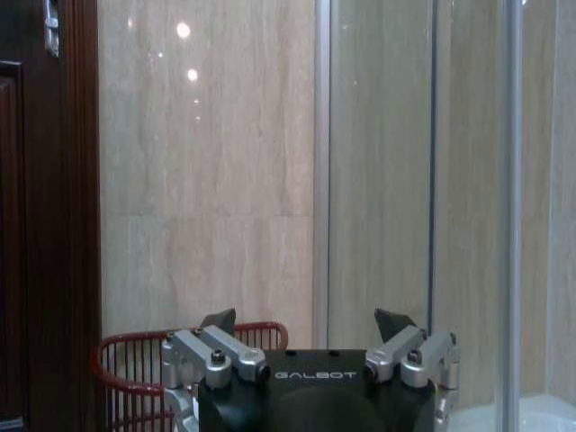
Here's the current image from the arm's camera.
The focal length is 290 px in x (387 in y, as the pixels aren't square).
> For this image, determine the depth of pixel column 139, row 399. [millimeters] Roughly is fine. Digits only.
477
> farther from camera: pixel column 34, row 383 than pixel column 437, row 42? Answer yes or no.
yes
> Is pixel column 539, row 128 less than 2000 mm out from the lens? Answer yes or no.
yes
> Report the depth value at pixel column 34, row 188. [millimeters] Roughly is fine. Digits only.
687
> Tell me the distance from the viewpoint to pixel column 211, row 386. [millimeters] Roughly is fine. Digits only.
124
